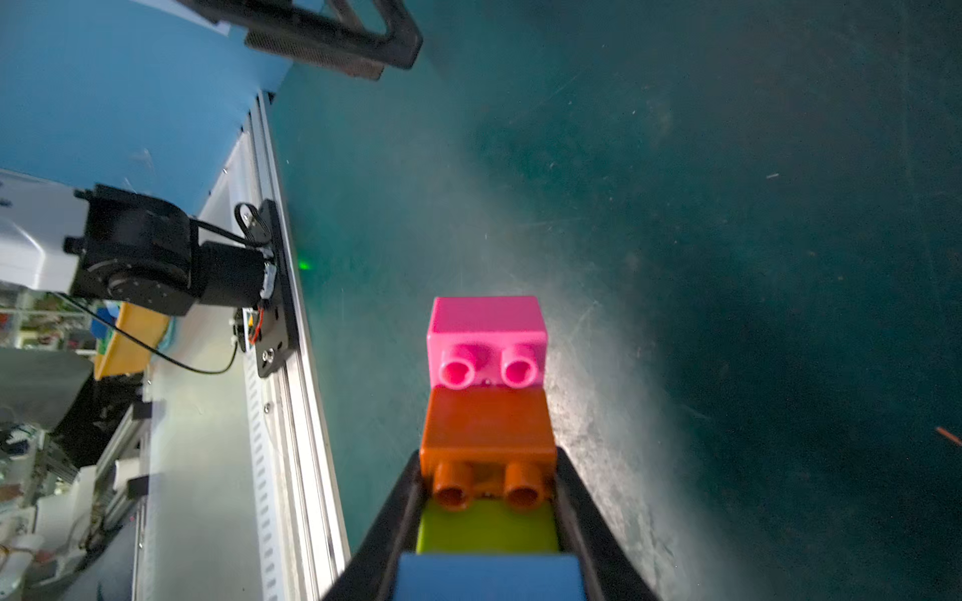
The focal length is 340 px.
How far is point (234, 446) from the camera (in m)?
0.39
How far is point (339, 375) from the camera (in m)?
0.28
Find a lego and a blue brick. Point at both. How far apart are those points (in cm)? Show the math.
Lego: at (486, 334), depth: about 8.9 cm
Blue brick: at (432, 577), depth: about 5.7 cm
Offset across the image: about 3.6 cm
Depth offset = 8.9 - 5.7 = 3.2 cm
Total distance = sqrt(offset across the image^2 + depth offset^2) = sqrt(3.6^2 + 3.2^2) = 4.8 cm
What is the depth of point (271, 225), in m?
0.41
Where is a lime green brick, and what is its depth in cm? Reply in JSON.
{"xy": [486, 529], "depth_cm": 7.4}
